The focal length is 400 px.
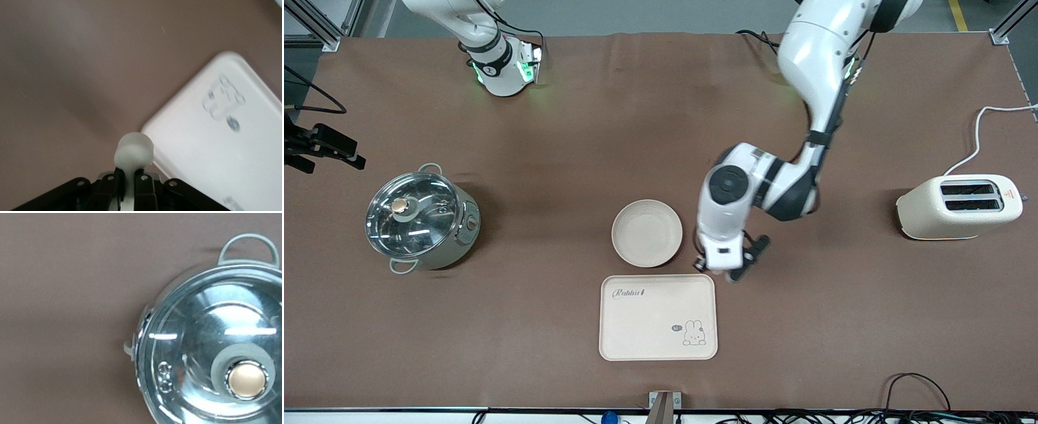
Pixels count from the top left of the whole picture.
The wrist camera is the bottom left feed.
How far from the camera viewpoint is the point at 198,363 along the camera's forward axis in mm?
574

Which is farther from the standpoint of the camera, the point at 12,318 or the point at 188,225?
the point at 12,318

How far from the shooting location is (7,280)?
2.037 feet

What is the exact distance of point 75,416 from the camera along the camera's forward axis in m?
0.636

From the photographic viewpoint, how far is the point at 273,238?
0.574 meters

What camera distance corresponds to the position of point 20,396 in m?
0.641

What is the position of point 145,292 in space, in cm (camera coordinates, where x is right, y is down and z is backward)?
(0.7, -3.9, -60.2)

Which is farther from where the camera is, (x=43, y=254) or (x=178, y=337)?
(x=43, y=254)

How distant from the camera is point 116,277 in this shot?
1.980 ft

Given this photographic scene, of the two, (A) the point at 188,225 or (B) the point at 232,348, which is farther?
(A) the point at 188,225

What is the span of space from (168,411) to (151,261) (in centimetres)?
22.1

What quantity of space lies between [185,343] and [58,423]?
24.1 centimetres

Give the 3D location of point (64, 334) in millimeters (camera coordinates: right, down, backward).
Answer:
(-116, 24, -622)

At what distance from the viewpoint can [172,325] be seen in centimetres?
54.2

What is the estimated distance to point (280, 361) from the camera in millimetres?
571

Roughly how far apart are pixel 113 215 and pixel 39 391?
295mm

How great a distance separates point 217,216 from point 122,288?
0.571 ft
